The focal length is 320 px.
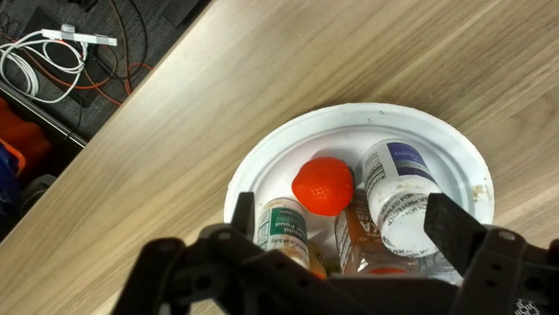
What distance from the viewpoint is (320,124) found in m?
0.23

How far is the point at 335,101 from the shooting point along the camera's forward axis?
0.24m

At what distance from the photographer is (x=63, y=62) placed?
132.0cm

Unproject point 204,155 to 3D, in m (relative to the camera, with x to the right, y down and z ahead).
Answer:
(-0.065, -0.004, 0.270)

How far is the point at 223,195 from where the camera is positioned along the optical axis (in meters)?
0.29

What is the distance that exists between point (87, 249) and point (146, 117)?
0.16m

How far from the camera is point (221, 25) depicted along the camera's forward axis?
0.23 metres

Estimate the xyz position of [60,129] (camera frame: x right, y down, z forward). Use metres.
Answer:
(-0.941, -0.126, 1.367)

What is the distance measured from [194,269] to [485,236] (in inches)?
4.09

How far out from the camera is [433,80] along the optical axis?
232mm

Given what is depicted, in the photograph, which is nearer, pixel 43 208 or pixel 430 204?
pixel 430 204

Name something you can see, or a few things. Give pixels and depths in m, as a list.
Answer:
- purple-labelled white bottle [397, 175]: 0.198 m
- white plate [266, 142]: 0.240 m
- green-labelled white-capped bottle [283, 229]: 0.240 m

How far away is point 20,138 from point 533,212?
1521mm

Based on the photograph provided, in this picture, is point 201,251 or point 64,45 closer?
point 201,251

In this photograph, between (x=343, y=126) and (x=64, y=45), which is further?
(x=64, y=45)

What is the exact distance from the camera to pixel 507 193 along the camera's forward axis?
26.7cm

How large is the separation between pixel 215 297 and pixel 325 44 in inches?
7.12

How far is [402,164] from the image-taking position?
20.9 centimetres
